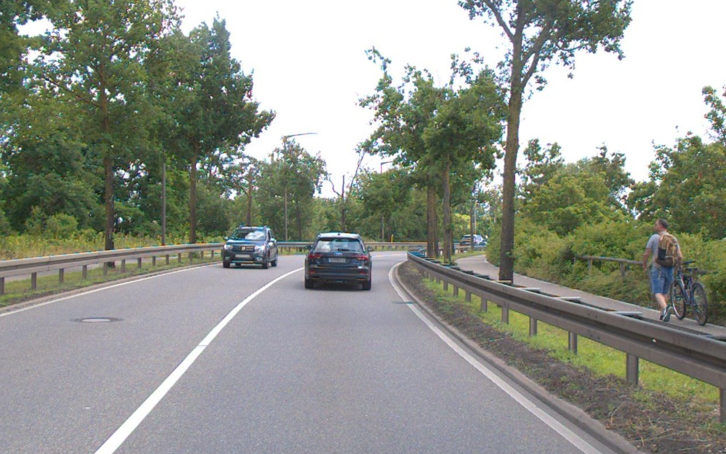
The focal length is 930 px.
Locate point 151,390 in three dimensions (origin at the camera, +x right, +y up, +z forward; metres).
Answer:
(-2.06, -1.52, 9.06)

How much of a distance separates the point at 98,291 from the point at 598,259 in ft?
41.1

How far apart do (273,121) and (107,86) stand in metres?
13.6

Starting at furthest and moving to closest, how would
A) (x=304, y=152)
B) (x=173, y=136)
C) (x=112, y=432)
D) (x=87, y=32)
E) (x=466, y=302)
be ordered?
1. (x=304, y=152)
2. (x=173, y=136)
3. (x=87, y=32)
4. (x=466, y=302)
5. (x=112, y=432)

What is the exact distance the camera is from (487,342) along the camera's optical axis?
1260cm

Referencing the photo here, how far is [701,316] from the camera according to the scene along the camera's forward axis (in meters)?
15.2

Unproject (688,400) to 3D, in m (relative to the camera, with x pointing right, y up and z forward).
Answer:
(2.80, -1.42, 8.06)

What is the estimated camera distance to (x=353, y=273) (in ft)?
76.9

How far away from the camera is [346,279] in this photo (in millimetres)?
23509

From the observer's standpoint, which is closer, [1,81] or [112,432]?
[112,432]

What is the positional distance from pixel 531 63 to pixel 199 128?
80.7 feet

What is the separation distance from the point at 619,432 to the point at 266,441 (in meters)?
2.65

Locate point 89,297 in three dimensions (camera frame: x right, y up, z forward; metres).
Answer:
(-5.89, -1.45, 20.06)

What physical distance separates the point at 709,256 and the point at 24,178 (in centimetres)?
4875

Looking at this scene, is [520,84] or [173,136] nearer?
[520,84]

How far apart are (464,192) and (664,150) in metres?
28.7

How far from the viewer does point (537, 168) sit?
5225 centimetres

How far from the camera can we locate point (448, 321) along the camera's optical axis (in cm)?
1604

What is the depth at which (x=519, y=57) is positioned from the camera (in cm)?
1801

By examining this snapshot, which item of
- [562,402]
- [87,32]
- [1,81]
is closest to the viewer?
[562,402]

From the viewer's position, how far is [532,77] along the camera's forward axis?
58.4 feet

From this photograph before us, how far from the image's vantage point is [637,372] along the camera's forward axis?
29.1 feet

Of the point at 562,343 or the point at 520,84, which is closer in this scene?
the point at 562,343
